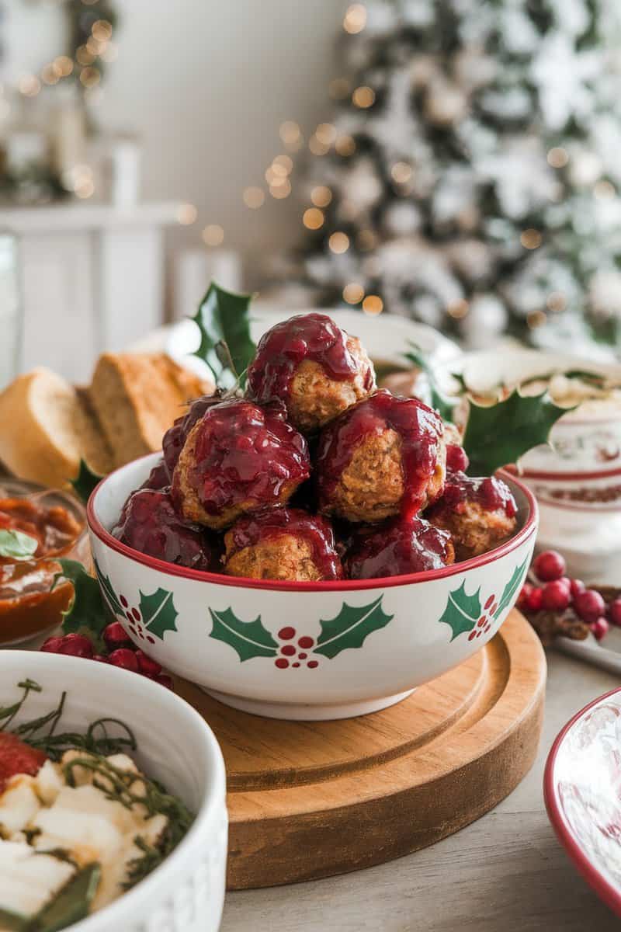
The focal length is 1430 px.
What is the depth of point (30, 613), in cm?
56.3
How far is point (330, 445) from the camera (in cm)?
46.9
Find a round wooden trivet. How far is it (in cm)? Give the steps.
Pixel: (379, 767)
Edges: (231, 829), (541, 700)
Span in pixels = √((541 − 231)² + (829 − 700)²) = 336 px
Physical span ≈ 11.5 cm
Depth = focal length × physical span ÷ span in pixels = 1430 × 11.5 ÷ 336 = 48.9 cm
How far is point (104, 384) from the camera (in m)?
0.757
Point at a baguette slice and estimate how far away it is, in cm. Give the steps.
Pixel: (140, 400)
Edges: (106, 438), (175, 363)
Span in pixels = √((175 − 106)² + (438 − 363)²) = 102 px
Physical span ≈ 5.3 cm
Depth = focal length × physical span ÷ span in pixels = 1430 × 5.3 ÷ 102 = 74.3 cm
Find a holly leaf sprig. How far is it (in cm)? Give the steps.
Pixel: (224, 335)
Edges: (219, 285), (230, 387)
Span in pixels = √((230 − 219)² + (387 − 285)²) = 103 px
Physical span ≈ 4.2 cm
Depth = focal length × physical span ÷ span in pixels = 1430 × 4.2 ÷ 103 = 58.3 cm
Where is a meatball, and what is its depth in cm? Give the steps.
Pixel: (381, 460)
Edges: (319, 506), (438, 415)
Span in pixels = √((438 − 319)² + (506 − 415)²) = 150 px
Physical span ≈ 4.9 cm
Depth = focal length × physical span ÷ span in pixels = 1430 × 4.9 ÷ 150 = 46.7 cm
